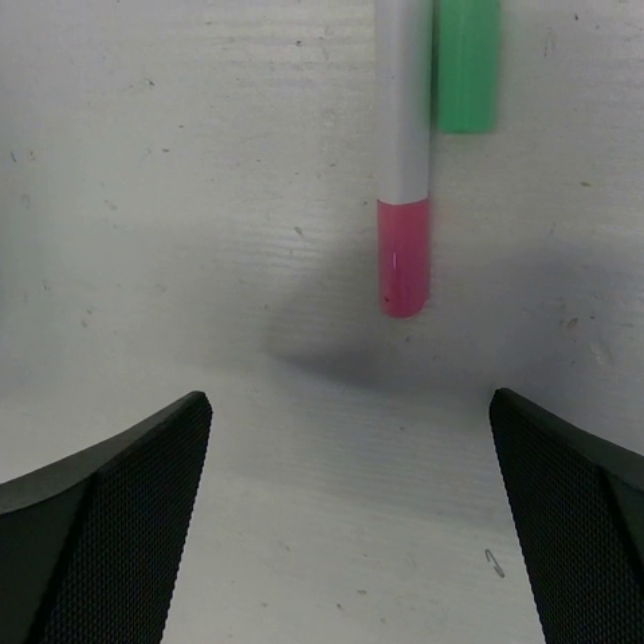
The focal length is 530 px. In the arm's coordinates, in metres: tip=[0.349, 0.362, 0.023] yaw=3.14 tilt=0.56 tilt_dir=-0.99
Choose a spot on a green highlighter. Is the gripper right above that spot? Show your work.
Green highlighter: at (468, 47)
Spot straight below the gripper: (364, 373)
Error right in the image ≈ 0.026 m
Error up in the image ≈ 0.086 m
Image right, in the arm's axes = (cos(yaw), sin(yaw)) = (cos(3.14), sin(3.14)) = (-1.000, 0.002)
Image up, in the arm's axes = (-sin(yaw), cos(yaw)) = (-0.002, -1.000)
Move = error right × image right + error up × image up = 0.026 × (-1.000, 0.002) + 0.086 × (-0.002, -1.000) = (-0.026, -0.086) m
Goal = tip + move = (0.349, 0.362) + (-0.026, -0.086) = (0.323, 0.276) m
Distance to move = √((-0.026)² + (-0.086)²) = 0.090 m
Lined up (within 0.02 m)? 0.090 ≥ 0.02, so no
